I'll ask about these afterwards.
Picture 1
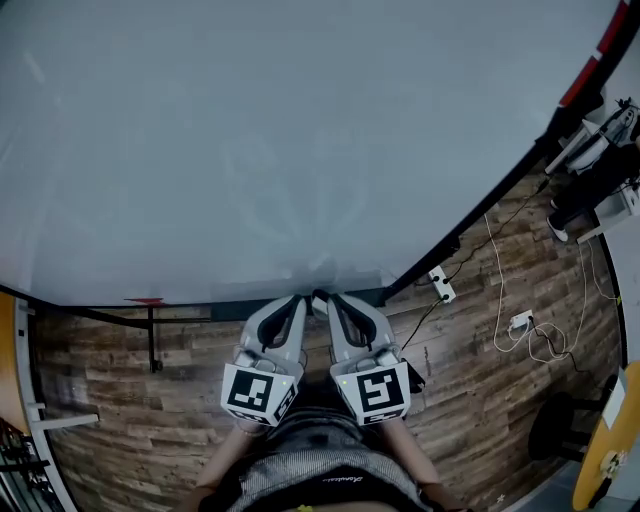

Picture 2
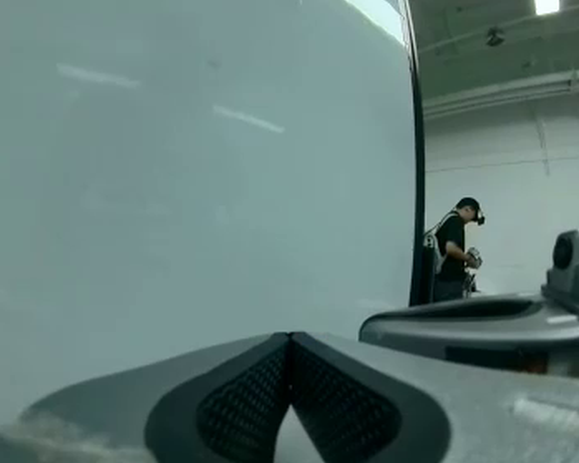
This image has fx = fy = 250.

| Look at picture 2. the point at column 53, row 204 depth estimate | 91 mm |
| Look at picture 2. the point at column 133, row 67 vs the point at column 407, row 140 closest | The point at column 133, row 67 |
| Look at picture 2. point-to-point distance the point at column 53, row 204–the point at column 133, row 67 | 84 mm |
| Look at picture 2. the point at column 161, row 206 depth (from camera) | 124 mm |
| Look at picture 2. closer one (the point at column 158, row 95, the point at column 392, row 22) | The point at column 158, row 95 |
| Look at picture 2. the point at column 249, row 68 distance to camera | 148 mm |
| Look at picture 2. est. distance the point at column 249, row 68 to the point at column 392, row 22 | 264 mm |
